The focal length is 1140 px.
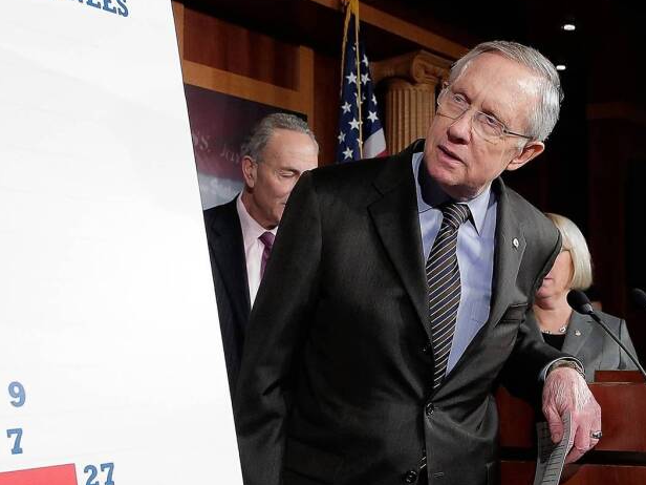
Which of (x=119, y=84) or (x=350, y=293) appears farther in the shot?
(x=350, y=293)

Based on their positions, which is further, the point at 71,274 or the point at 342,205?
the point at 342,205

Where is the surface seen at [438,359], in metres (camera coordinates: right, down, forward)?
(0.19, 0.19, 1.92)

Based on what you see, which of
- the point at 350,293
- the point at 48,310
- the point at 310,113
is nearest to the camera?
the point at 48,310

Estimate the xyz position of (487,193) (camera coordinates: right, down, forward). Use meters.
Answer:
(0.30, -0.09, 2.08)

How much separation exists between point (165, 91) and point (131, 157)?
109 millimetres

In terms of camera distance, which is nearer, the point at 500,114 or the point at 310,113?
the point at 500,114

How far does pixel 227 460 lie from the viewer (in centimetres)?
135

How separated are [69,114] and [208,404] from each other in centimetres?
37

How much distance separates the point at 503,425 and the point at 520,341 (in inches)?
7.2

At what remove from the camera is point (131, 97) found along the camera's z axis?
1.32 m

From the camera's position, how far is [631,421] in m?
2.12

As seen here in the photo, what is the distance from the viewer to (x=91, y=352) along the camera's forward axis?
1.21m

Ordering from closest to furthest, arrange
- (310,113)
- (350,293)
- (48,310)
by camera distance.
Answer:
(48,310), (350,293), (310,113)

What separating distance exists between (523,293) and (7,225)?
116 cm

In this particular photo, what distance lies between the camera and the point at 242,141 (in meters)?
5.46

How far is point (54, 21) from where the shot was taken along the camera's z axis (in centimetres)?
125

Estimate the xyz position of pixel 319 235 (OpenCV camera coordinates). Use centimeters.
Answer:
(-1, -1, 194)

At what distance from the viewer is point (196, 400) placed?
132 cm

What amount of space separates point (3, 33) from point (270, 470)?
3.19ft

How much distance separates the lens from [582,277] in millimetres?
3563

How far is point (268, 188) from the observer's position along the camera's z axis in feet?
11.2

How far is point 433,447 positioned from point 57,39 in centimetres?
99
